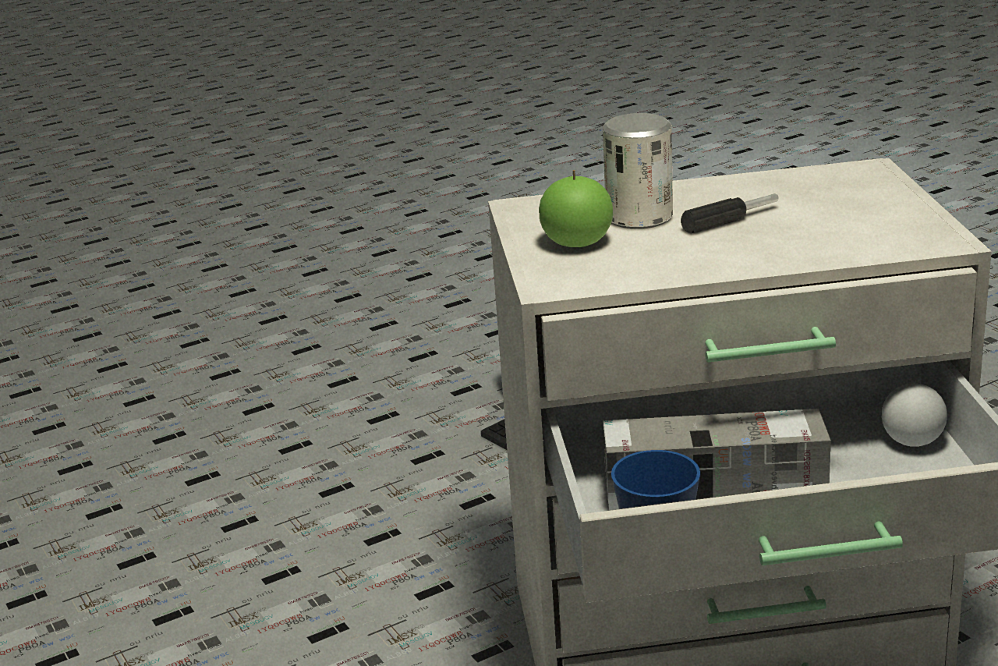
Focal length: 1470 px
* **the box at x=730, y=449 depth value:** 1.5 m
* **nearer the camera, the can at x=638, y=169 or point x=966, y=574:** the can at x=638, y=169
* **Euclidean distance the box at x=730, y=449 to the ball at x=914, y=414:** 0.2 m
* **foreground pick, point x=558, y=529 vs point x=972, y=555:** point x=558, y=529
